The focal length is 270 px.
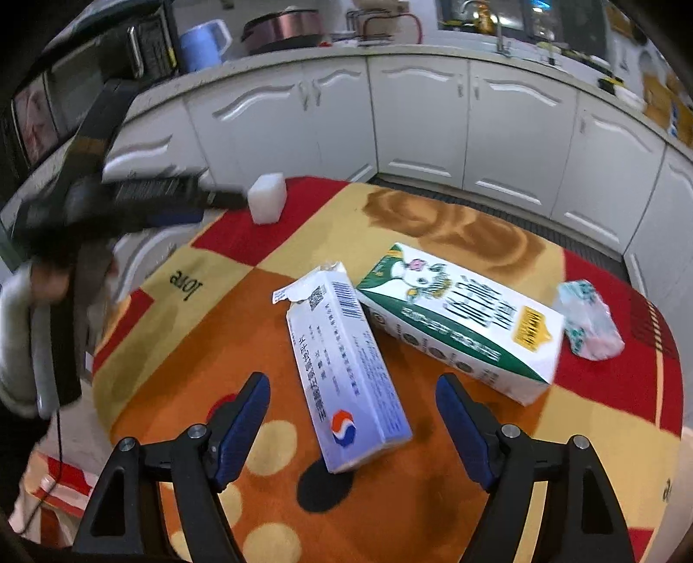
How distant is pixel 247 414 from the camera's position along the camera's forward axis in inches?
3.40

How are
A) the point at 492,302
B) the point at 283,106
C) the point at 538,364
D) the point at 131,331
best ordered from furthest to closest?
the point at 283,106
the point at 131,331
the point at 492,302
the point at 538,364

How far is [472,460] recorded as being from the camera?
71 millimetres

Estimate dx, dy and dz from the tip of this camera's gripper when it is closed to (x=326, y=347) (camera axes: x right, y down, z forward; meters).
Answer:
(-0.012, -0.016, 0.007)

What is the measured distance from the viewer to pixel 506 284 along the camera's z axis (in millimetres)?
181

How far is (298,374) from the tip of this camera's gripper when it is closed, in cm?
4.7

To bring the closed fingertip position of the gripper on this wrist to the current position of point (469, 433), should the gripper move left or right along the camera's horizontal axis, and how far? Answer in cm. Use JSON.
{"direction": "right", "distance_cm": 4.0}

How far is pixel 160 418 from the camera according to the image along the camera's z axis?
14.9 cm

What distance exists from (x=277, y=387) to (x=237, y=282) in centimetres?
11.4

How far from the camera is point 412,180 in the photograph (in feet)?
4.004

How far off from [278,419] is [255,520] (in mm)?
65

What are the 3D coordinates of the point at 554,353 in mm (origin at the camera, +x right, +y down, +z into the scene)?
(104, 23, 104)

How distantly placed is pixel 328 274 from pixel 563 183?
1220 mm

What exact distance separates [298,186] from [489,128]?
99.0 centimetres

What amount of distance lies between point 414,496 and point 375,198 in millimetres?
276

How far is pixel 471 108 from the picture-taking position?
0.779 m

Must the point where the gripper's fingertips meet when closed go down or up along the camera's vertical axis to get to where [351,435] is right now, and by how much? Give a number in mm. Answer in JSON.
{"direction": "down", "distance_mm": 19}

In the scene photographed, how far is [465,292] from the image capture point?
0.134 metres

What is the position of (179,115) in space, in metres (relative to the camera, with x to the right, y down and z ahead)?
(-0.376, -0.427, 0.387)

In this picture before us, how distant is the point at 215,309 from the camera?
0.682 ft

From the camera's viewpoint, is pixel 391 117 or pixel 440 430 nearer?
pixel 440 430

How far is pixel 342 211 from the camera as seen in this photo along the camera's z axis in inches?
10.65

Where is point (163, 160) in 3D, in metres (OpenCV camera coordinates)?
(-0.404, -0.324, 0.413)

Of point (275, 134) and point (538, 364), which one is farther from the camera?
point (275, 134)

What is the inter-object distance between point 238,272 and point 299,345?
119mm

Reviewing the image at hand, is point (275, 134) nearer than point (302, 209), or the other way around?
point (302, 209)

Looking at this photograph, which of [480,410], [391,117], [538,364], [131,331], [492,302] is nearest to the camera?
[480,410]
